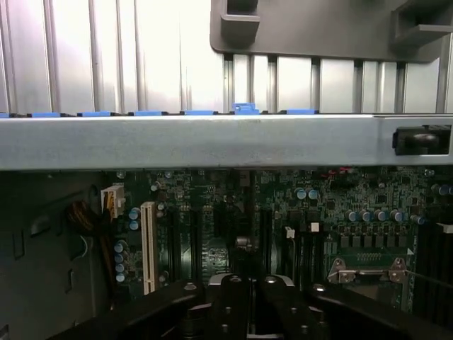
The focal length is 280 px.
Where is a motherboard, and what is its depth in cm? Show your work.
Pixel: (342, 226)
Edges: (115, 238), (417, 238)
Size in the image = 417 - 115 = 302 px
Physical size ≈ 27.2 cm
Distance = focal length × physical size / size in the image = 280 × 27.2 / 302 = 25.2 cm
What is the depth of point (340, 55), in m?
0.248
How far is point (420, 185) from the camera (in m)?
0.245
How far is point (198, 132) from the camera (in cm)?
9.0
